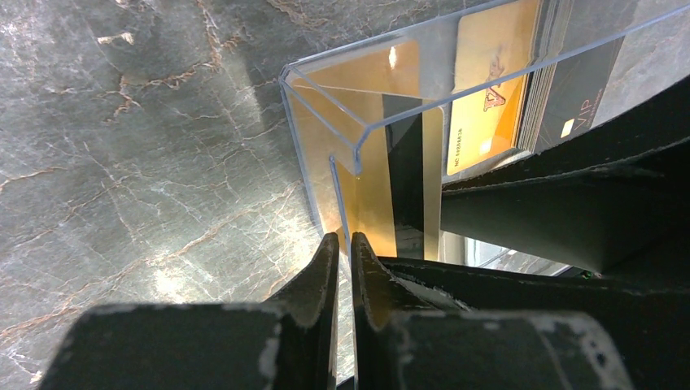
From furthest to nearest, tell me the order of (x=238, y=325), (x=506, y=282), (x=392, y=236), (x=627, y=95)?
(x=627, y=95) > (x=392, y=236) > (x=506, y=282) > (x=238, y=325)

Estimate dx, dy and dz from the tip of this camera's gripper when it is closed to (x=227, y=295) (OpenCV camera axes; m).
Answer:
(-0.061, 0.033, 0.031)

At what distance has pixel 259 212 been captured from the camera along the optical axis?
6.39 inches

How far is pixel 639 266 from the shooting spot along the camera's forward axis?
0.343 feet

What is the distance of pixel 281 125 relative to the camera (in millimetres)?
144

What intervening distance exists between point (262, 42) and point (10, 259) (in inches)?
4.56

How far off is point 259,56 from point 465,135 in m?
0.121

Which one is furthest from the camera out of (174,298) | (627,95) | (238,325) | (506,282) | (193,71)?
(627,95)

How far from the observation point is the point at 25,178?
111 millimetres

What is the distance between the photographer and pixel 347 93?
14.0 centimetres

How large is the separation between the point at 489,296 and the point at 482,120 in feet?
0.429

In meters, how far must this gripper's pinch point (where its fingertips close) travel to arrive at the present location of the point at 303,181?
0.036

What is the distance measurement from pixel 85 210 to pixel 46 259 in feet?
0.080

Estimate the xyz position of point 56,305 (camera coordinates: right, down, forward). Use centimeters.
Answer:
(-11.7, 4.3, 13.9)

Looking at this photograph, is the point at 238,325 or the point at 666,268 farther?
the point at 666,268

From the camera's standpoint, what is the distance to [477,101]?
0.606 feet

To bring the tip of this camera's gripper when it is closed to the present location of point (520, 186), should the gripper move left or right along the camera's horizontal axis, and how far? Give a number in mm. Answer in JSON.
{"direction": "right", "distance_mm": 51}

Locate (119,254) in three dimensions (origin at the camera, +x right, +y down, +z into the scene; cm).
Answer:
(-9.3, 2.3, 14.0)

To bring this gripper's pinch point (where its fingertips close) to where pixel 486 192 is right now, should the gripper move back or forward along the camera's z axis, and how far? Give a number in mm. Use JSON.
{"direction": "back", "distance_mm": 39}

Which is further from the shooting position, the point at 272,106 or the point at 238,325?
the point at 272,106

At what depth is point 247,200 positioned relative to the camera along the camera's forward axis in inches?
6.13

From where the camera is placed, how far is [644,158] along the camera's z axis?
7.7 cm

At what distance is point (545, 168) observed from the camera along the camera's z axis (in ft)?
0.322

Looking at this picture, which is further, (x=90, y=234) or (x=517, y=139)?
(x=517, y=139)

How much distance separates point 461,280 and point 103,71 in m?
0.123

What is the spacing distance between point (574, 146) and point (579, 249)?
0.129 ft

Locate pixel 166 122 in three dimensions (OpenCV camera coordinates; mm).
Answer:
(-64, -26, 122)
